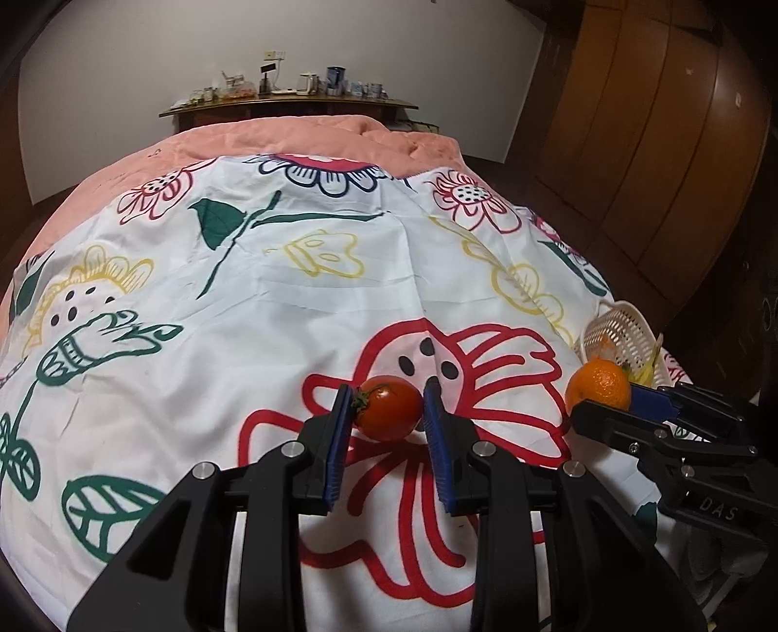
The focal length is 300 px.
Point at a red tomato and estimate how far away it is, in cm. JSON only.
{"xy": [389, 407], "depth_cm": 11.2}
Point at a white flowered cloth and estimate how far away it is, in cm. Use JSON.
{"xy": [302, 291], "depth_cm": 18.8}
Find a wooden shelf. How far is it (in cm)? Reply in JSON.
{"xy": [287, 104], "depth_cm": 171.6}
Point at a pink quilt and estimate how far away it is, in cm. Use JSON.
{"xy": [302, 136], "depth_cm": 65.0}
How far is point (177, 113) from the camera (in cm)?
140.2
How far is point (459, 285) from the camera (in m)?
0.223
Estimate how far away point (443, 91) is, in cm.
221.1
